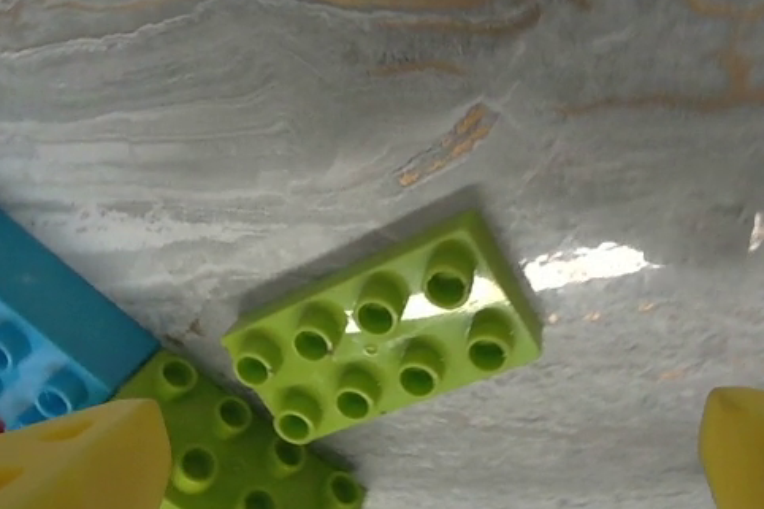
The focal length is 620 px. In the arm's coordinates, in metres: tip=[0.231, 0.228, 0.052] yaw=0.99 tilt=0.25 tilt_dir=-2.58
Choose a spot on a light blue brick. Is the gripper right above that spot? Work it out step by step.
Light blue brick: at (32, 346)
Going straight down, the gripper lands at: (467, 321)
Gap right in the picture ~ -0.095 m
Gap up in the picture ~ -0.011 m
Picture right, in the arm's axes = (cos(yaw), sin(yaw)) = (cos(0.99), sin(0.99)) = (0.549, 0.836)
Picture up, in the arm's axes = (-sin(yaw), cos(yaw)) = (-0.836, 0.549)
Move = gap right * picture right + gap up * picture up = -0.095 * (0.549, 0.836) + (-0.011) * (-0.836, 0.549) = (-0.043, -0.085) m
Goal = tip + move = (0.231, 0.228) + (-0.043, -0.085) = (0.188, 0.143) m
Distance to move = sqrt((-0.043)**2 + (-0.085)**2) = 0.095 m
Lined up (within 0.02 m)? 0.095 >= 0.02, so no
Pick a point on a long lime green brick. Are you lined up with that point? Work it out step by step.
Long lime green brick: at (430, 316)
Going straight down, the gripper lands at: (467, 321)
Gap right in the picture ~ -0.008 m
Gap up in the picture ~ 0.000 m
Picture right, in the arm's axes = (cos(yaw), sin(yaw)) = (cos(0.99), sin(0.99)) = (0.549, 0.836)
Picture up, in the arm's axes = (-sin(yaw), cos(yaw)) = (-0.836, 0.549)
Move = gap right * picture right + gap up * picture up = -0.008 * (0.549, 0.836) + 0.000 * (-0.836, 0.549) = (-0.004, -0.007) m
Goal = tip + move = (0.231, 0.228) + (-0.004, -0.007) = (0.227, 0.221) m
Distance to move = sqrt((-0.004)**2 + (-0.007)**2) = 0.008 m
Lined up (within 0.02 m)? 0.008 < 0.02, so yes
